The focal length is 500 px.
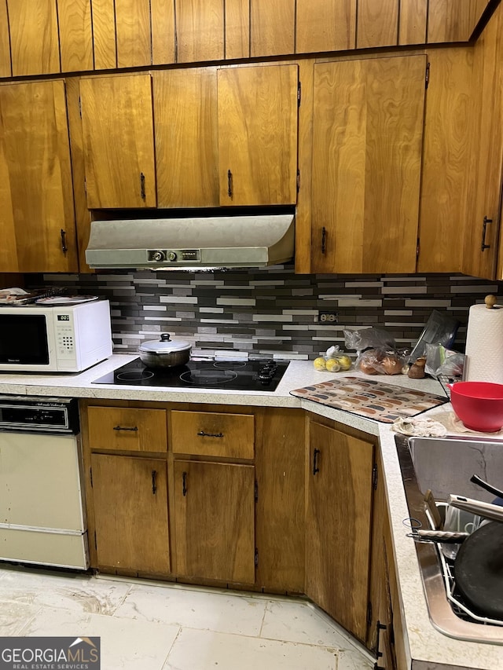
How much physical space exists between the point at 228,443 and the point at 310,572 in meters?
0.63

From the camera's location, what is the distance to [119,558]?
7.38 ft

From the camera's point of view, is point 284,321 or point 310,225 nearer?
point 310,225

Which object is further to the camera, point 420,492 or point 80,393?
point 80,393

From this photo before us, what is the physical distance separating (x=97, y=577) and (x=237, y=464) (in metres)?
0.91

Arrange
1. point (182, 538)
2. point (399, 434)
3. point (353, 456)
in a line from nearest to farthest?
point (399, 434) < point (353, 456) < point (182, 538)

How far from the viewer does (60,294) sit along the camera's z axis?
258cm

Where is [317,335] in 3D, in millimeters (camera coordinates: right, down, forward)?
(324, 0, 2488)

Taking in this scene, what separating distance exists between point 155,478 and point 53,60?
6.11 ft

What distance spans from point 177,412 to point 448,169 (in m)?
1.45

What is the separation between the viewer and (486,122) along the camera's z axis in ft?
5.59

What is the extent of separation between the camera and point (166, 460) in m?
2.13

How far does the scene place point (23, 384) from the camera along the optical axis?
2.17 meters

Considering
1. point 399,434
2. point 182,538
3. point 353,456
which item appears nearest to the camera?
point 399,434

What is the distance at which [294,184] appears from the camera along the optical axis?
82.4 inches

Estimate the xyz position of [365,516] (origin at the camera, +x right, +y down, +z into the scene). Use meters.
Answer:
(0.41, 0.65, 1.80)

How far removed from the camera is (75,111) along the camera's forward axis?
2229mm

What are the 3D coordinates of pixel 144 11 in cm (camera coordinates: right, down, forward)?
(-44, -134, 208)

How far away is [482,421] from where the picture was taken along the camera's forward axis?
149 cm

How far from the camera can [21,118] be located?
7.48 feet

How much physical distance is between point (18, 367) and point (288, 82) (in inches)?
66.6

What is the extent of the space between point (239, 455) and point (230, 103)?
4.74ft

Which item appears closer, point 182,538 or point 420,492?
point 420,492
